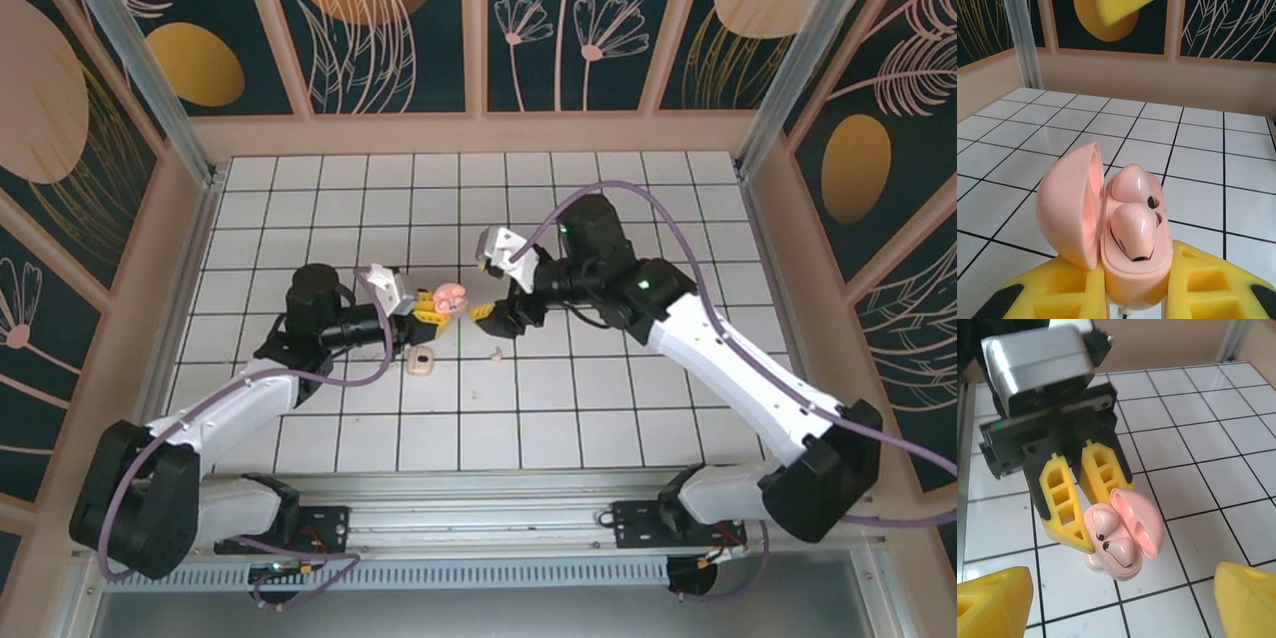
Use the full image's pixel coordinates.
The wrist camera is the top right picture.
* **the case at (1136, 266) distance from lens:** 2.6 inches.
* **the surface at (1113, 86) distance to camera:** 30.8 inches.
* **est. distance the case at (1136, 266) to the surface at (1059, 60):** 32.1 inches.
